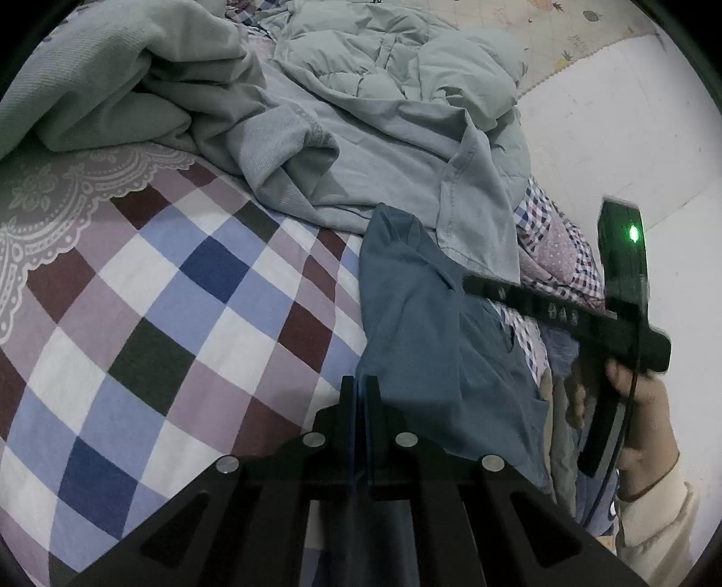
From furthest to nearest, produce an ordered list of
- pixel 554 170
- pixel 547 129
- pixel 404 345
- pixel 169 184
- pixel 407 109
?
1. pixel 554 170
2. pixel 547 129
3. pixel 407 109
4. pixel 404 345
5. pixel 169 184

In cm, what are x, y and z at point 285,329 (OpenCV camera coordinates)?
(-2.9, 0.7, 11.4)

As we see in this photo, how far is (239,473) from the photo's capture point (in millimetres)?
63

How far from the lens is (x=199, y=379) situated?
8.0 centimetres

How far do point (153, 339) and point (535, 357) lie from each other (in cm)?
74.8

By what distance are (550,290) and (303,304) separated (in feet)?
3.49

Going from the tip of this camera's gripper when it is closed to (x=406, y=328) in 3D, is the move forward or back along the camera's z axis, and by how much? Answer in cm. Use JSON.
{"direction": "forward", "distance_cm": 4.7}

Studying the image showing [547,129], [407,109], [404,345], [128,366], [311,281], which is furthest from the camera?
[547,129]

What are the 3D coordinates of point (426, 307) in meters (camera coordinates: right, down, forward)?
(0.052, -0.004, 0.200)

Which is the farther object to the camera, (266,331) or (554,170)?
(554,170)

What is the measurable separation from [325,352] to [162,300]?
7.4cm

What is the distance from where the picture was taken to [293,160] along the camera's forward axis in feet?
0.53

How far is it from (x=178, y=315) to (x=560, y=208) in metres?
1.54

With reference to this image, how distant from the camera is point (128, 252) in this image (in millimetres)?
76

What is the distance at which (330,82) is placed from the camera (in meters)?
0.30

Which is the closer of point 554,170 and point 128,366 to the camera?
point 128,366

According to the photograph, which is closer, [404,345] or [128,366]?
[128,366]

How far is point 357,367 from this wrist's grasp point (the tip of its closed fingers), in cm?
0.9

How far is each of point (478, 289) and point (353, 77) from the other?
0.35 m

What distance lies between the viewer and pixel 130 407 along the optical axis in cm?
6.0

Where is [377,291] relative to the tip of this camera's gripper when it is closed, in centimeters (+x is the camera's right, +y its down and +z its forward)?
(1.5, -4.9, 5.9)

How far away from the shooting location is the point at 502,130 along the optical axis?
38.6 centimetres

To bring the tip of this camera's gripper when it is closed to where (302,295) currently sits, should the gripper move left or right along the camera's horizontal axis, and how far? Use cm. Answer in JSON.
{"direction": "left", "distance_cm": 2.6}

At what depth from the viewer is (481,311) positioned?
351 millimetres

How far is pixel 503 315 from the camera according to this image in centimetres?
45.7

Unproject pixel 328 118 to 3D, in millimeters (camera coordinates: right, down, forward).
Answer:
(-32, -229, 268)
